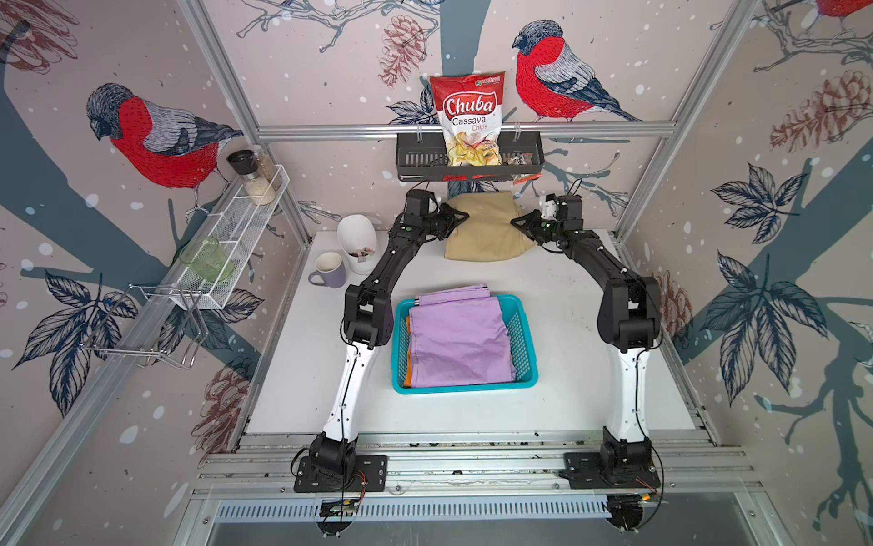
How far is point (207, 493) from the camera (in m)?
0.734
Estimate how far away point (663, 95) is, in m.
0.908
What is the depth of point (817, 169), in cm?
60.5
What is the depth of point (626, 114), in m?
0.953
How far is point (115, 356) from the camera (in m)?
0.548
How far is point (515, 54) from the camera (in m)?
0.833
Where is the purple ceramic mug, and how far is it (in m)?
(329, 265), 1.068 m
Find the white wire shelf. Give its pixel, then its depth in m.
(208, 275), 0.683 m
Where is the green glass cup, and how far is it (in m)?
(206, 254), 0.700 m
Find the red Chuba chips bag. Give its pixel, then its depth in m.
(469, 105), 0.815 m
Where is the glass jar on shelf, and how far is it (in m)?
(262, 190), 0.842 m
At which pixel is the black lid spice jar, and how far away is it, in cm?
(246, 163), 79.8 cm
